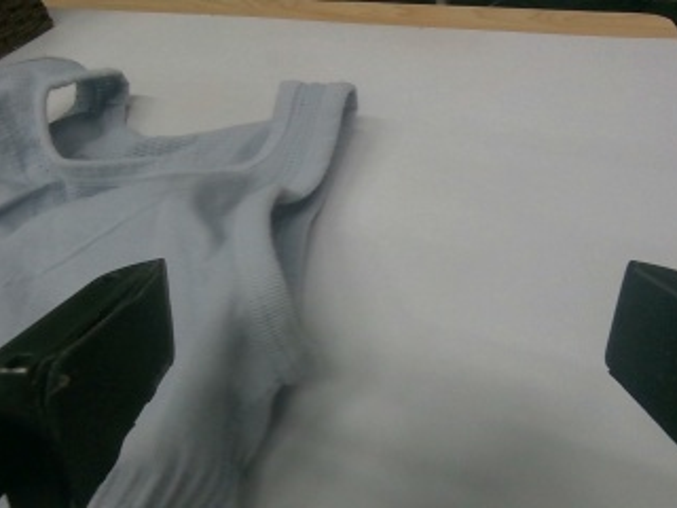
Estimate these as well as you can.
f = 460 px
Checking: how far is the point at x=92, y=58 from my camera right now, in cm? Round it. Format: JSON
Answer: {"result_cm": 40}
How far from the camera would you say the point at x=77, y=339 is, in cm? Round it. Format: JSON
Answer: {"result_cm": 6}
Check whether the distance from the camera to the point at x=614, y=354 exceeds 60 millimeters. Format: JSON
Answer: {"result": true}
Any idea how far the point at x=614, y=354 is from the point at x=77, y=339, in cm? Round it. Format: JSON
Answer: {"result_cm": 9}
